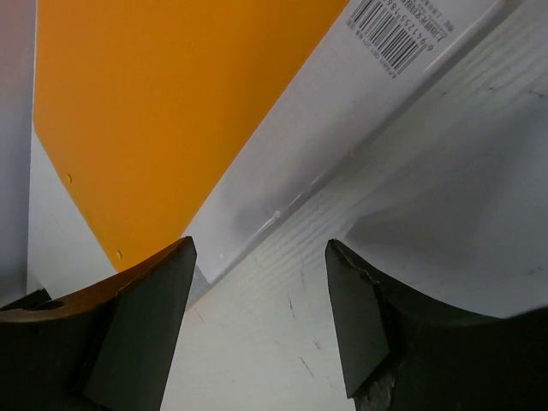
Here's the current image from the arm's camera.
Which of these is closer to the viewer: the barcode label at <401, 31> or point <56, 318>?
point <56, 318>

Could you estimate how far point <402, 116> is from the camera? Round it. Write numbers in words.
eleven centimetres

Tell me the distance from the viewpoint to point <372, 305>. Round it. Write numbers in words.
eight centimetres

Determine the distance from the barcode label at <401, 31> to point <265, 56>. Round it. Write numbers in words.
five centimetres

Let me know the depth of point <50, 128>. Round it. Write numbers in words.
thirty centimetres

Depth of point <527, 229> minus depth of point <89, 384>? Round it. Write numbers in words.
three centimetres

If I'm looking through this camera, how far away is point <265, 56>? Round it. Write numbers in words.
thirteen centimetres

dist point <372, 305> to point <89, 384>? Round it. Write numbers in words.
seven centimetres

